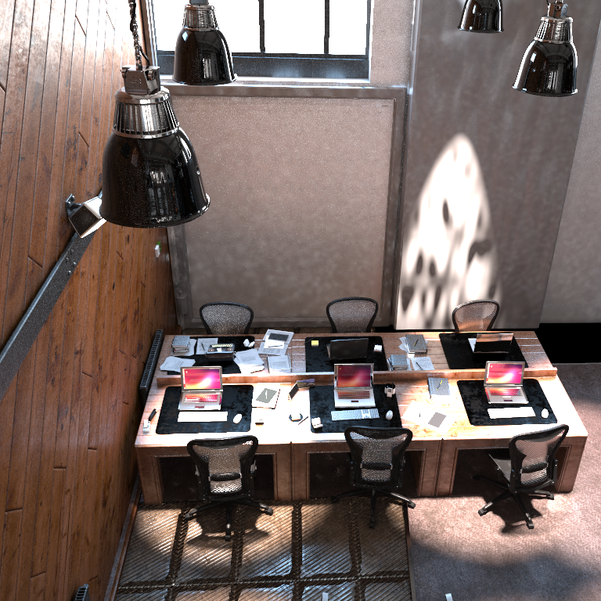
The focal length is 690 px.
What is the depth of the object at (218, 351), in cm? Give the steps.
Opposite edges: (205, 353), (234, 351)
Physical size ≈ 29.8 cm
Size in pixels = sqrt((234 - 205)^2 + (353 - 351)^2) = 29 px
Distance from the camera = focal length * physical size / size in pixels = 690 * 29.8 / 29 = 709.0 cm
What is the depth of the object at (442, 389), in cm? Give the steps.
Opposite edges: (429, 391), (454, 391)
Physical size ≈ 25.5 cm
Size in pixels = 454 - 429 = 25 px
Distance from the camera = focal length * physical size / size in pixels = 690 * 25.5 / 25 = 703.8 cm
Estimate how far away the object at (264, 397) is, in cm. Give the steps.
Opposite edges: (252, 392), (279, 392)
Physical size ≈ 25.4 cm
Size in pixels = 279 - 252 = 27 px
Distance from the camera = focal length * physical size / size in pixels = 690 * 25.4 / 27 = 649.1 cm
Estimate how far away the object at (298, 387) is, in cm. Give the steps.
Opposite edges: (288, 393), (314, 379)
Physical size ≈ 28.6 cm
Size in pixels = sqrt((314 - 288)^2 + (393 - 379)^2) = 30 px
Distance from the camera = focal length * physical size / size in pixels = 690 * 28.6 / 30 = 657.8 cm
